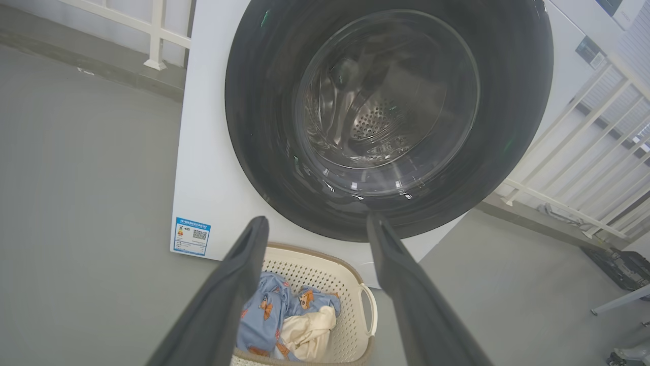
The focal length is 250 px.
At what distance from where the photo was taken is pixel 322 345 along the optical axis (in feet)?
1.573

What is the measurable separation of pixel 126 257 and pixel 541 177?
2082 mm

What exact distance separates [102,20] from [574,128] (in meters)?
2.407

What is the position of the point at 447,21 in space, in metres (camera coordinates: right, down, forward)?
(0.164, -0.204, 0.320)

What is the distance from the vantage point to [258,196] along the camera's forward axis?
0.473m

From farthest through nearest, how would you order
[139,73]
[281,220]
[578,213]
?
[578,213], [139,73], [281,220]

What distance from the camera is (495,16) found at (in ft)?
1.011

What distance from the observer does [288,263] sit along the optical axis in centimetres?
56.2

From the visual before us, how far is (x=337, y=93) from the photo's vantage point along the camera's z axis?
0.425 m

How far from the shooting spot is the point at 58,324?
0.382 metres

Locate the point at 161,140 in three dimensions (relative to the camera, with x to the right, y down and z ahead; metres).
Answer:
(-0.560, -0.126, 0.861)

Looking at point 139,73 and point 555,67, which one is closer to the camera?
point 555,67

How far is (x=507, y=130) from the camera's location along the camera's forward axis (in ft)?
1.284

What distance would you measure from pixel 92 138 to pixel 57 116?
15.0cm

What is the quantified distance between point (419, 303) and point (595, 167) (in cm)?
222.3

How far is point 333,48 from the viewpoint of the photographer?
0.357m

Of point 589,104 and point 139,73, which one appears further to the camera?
point 589,104

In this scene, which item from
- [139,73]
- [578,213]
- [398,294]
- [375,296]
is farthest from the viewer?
[578,213]

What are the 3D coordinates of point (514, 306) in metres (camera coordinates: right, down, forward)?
(0.744, 0.503, 0.938)

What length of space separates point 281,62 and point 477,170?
370 millimetres

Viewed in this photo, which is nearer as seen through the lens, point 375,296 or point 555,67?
point 555,67

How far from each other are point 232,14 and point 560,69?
506mm

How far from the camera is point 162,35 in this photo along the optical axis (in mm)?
974
